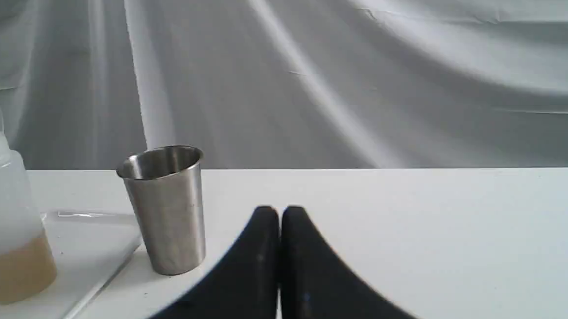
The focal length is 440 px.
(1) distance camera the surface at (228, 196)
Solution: 65.7 centimetres
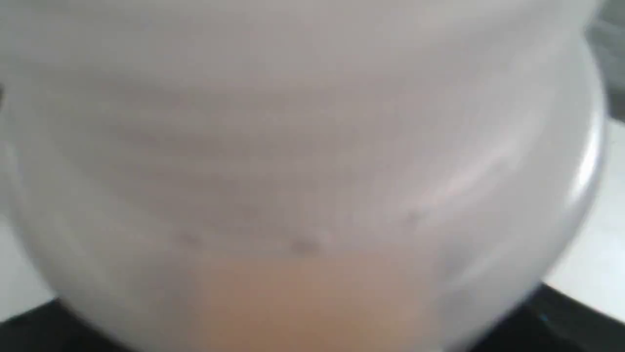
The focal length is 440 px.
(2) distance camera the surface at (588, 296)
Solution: 37.4 centimetres
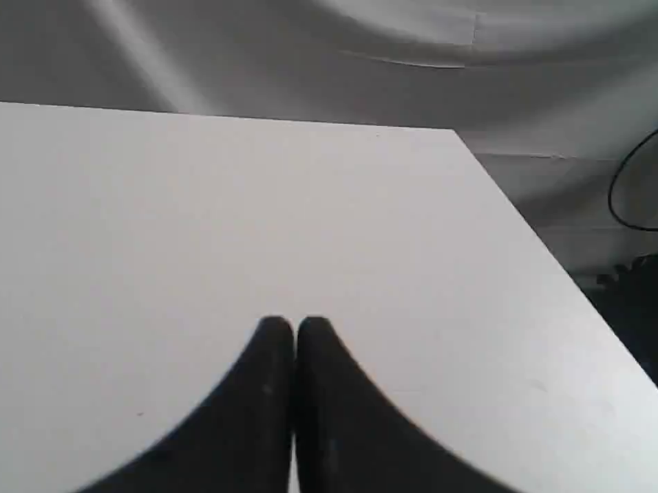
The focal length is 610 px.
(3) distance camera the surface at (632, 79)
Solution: 145.0 centimetres
